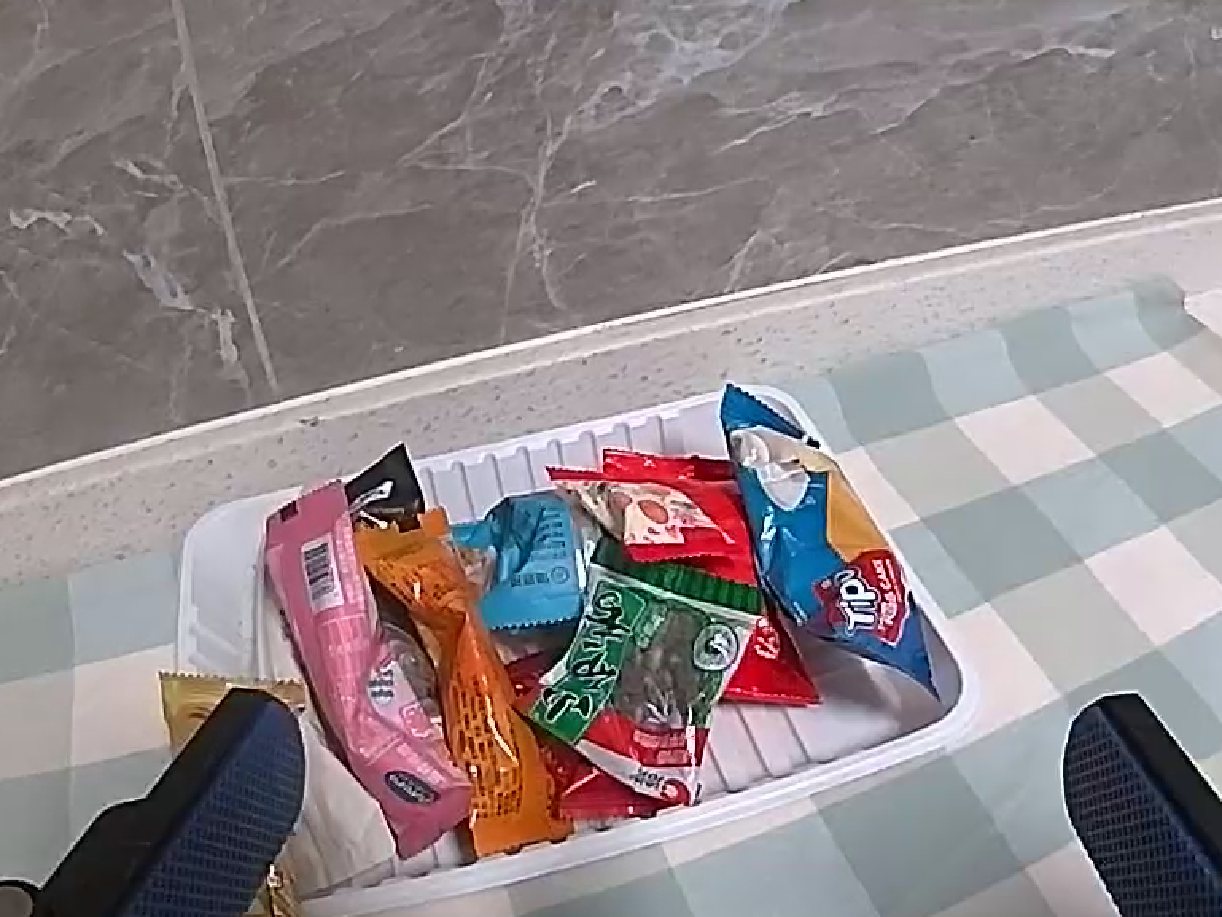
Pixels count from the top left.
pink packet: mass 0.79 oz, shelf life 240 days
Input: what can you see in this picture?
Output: there's a white plastic tray of colourful snack packets on a cloth, a grey stone-look surface behind it, and two dark gripper fingers at the front.
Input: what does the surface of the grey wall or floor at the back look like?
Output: it's grey with pale, marble-like veins running through it.
Input: Before the grasp: does the blue chip bag near (825, 558) fit within a 3 inches grip aperture?
Output: Yes.
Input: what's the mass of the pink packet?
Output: the pink packet's mass is 0.79 oz.
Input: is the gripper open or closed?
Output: open
